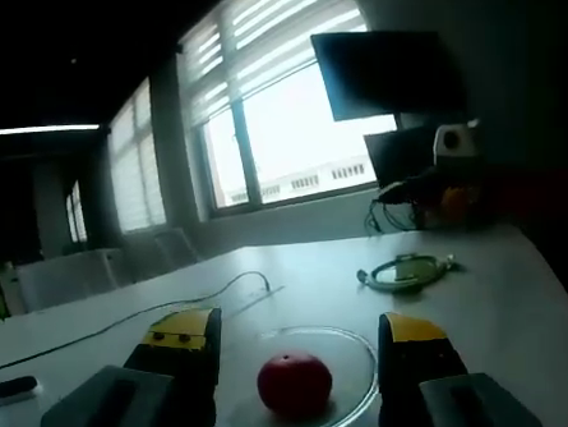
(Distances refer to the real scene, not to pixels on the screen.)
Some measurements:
[INFO] d(pixel (73, 184), pixel (189, 91)): 3.99m
[INFO] pixel (73, 184) range from camera: 4.24m
[INFO] nearer item, pixel (342, 228) vs pixel (506, 224): pixel (506, 224)
[INFO] true distance pixel (342, 228) to pixel (506, 224): 1.05m
[INFO] pixel (447, 111) depth value: 0.98m
[INFO] nearest pick (pixel (189, 91), pixel (354, 192)): pixel (354, 192)
[INFO] estimated depth of pixel (134, 133): 3.04m
